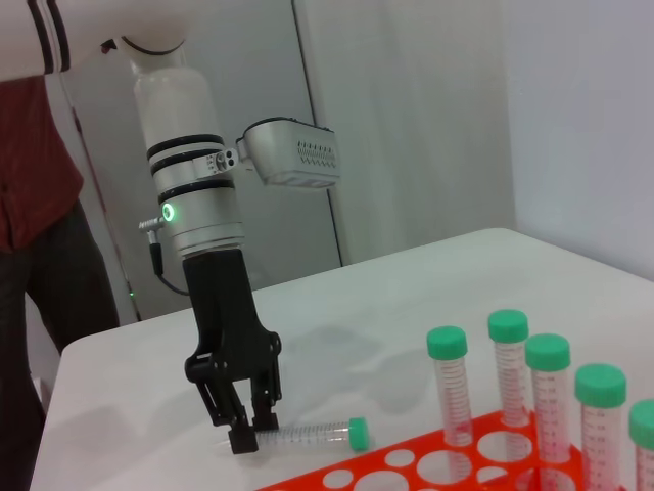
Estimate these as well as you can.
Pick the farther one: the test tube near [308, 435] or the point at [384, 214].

the point at [384, 214]

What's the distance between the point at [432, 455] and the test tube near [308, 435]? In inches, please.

roughly 5.8 in

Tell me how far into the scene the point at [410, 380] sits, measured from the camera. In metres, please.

roughly 0.558 m

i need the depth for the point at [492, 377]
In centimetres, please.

roughly 54.3 cm

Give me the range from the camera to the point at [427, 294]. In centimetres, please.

roughly 73.2 cm

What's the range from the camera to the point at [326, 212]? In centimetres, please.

roughly 270.7 cm

